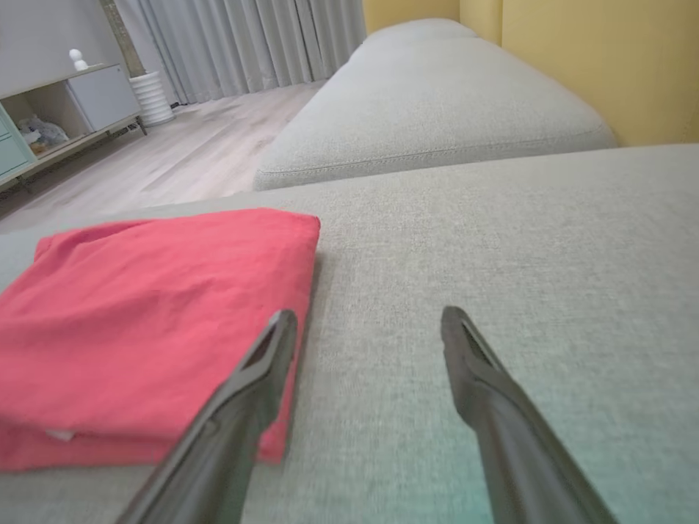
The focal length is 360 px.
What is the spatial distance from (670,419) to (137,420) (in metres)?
0.196

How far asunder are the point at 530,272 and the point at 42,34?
3.382 meters

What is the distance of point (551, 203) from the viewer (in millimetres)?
248

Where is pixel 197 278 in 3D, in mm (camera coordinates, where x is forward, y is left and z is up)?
(170, 70, -8)

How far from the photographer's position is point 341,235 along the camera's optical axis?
0.845ft

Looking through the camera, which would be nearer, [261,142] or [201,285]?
[201,285]

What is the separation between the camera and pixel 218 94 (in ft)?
11.817

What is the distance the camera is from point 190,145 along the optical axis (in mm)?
2241

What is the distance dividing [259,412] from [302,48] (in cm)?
374.3

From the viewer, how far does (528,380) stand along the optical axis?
141 millimetres

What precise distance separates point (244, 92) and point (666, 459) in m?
3.967

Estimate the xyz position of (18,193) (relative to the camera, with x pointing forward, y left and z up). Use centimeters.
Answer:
(216.1, 193.7, 40.3)

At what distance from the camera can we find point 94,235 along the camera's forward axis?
0.758 ft

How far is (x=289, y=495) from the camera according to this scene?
125 millimetres

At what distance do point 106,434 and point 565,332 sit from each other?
19.6cm

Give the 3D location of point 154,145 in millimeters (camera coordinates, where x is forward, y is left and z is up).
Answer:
(2463, 1274, 759)

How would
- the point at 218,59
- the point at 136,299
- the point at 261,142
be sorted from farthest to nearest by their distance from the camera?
1. the point at 218,59
2. the point at 261,142
3. the point at 136,299

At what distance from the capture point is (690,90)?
406 mm

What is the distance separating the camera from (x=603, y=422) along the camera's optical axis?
0.402 ft

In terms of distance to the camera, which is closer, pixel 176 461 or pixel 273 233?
pixel 176 461

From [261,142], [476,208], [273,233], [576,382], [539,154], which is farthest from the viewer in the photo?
[261,142]

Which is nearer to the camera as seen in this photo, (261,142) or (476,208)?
(476,208)

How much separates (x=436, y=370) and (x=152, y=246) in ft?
0.516
